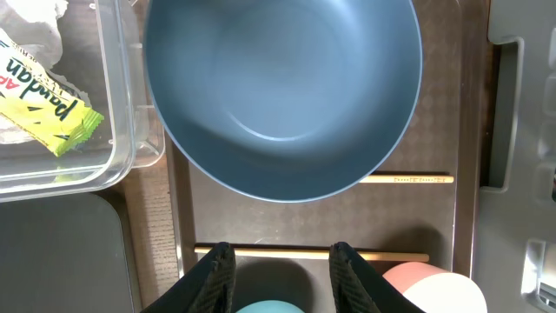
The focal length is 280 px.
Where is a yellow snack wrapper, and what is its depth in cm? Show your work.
Position in the image: (41, 105)
Edges: (12, 121), (50, 76)
Apparent span = sqrt((50 - 12)^2 + (121 - 76)^2) = 59 px
Real span: about 3.8 cm
Depth = focal length * real span / apparent span = 280 * 3.8 / 59 = 18.0 cm
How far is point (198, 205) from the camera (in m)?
0.242
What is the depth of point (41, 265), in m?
0.219
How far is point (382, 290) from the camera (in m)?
0.062
